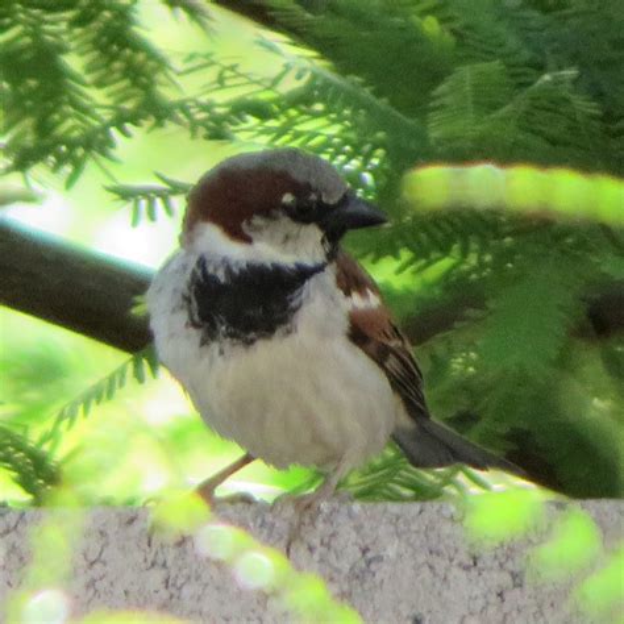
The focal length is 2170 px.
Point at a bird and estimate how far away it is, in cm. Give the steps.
Position in the image: (291, 327)
Edge pixels: (207, 174), (367, 458)
Size in the image = √((367 - 207)² + (458 - 174)²) = 326 px
Real size ≈ 6.5 cm
Distance from the camera = focal length × real size / size in the image = 2170 × 6.5 / 326 = 43.3 cm
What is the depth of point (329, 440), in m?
0.444
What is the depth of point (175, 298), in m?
0.427
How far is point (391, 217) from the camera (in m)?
0.364
